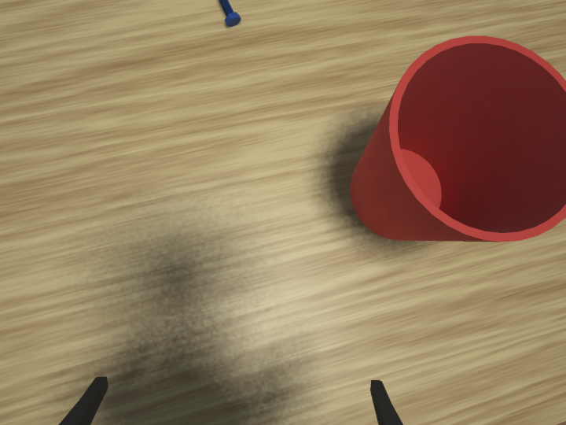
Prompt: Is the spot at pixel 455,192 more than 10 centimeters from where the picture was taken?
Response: Yep.

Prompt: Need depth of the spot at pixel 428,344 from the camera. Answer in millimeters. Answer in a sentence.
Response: Relative to the camera, the spot at pixel 428,344 sits at a depth of 235 millimeters.

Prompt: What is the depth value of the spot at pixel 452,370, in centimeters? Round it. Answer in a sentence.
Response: Measured from the camera, the spot at pixel 452,370 is 23 centimeters away.

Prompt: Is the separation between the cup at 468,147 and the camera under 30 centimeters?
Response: Yep.

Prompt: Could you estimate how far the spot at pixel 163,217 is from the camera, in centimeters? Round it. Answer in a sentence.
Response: From the lens, the spot at pixel 163,217 is about 23 centimeters away.

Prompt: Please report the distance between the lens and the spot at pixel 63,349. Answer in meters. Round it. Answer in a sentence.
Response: Seen from the camera, the spot at pixel 63,349 lies at a depth of 0.21 meters.

